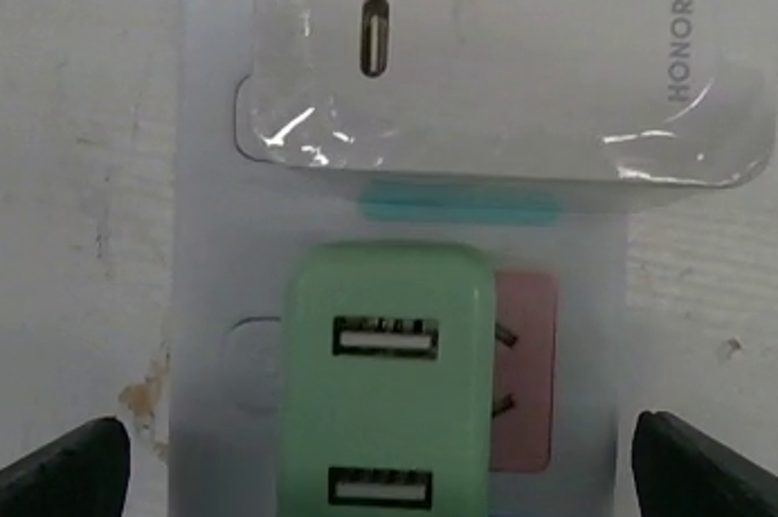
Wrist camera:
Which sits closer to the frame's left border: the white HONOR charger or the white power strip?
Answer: the white power strip
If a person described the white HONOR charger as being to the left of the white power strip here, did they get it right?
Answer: no
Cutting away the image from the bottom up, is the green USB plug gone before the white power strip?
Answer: yes
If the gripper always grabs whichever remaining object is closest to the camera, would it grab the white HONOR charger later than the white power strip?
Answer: no
